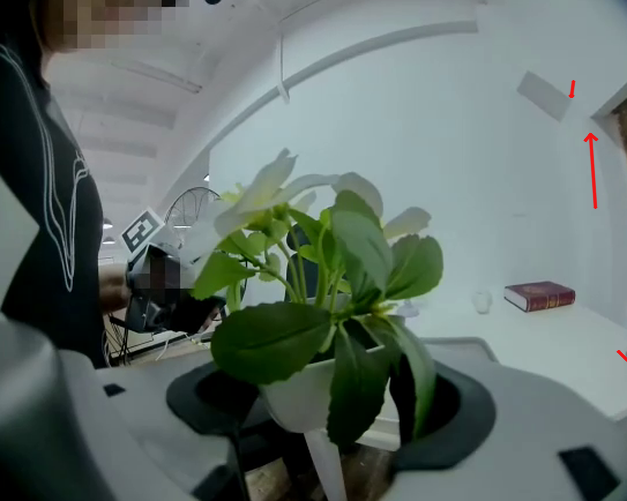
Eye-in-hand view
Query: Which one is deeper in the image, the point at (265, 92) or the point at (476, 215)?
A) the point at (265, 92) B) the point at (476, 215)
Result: A)
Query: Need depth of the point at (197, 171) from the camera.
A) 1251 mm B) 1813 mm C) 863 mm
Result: B)
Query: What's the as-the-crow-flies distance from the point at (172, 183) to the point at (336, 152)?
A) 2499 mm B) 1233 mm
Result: A)
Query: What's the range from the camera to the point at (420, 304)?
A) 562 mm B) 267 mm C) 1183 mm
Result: A)
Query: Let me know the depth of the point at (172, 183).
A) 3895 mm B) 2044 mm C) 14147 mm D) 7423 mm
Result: B)
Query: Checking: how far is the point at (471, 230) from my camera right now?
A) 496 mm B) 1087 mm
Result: A)
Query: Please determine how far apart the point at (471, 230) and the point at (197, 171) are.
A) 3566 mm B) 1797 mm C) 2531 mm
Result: C)
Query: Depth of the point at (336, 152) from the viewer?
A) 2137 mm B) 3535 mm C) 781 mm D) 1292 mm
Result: C)
